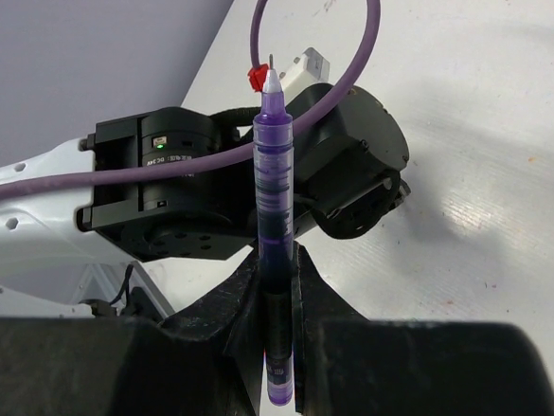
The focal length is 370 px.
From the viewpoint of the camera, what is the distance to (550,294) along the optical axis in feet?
0.969

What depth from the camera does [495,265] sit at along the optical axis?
1.069 ft

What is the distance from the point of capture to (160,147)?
199 millimetres

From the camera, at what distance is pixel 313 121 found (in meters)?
0.182

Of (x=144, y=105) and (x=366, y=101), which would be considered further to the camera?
(x=144, y=105)

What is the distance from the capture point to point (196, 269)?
58.9 centimetres

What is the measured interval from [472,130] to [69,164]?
354 mm

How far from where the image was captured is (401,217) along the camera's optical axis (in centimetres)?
39.4

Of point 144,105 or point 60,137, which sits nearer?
point 60,137

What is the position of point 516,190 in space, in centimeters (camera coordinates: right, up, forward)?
(21.9, 1.6, 32.9)

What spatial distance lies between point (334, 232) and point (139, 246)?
17.9 cm

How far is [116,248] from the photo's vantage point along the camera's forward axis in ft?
0.667

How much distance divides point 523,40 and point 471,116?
0.087 metres

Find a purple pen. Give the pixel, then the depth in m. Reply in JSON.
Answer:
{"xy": [274, 171], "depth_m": 0.090}

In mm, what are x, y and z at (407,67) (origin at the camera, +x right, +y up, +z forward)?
(155, 166, 432)

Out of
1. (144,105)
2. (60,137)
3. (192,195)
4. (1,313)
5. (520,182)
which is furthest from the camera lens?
(144,105)

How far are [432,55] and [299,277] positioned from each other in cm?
40.4

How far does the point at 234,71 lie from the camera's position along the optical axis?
648 mm
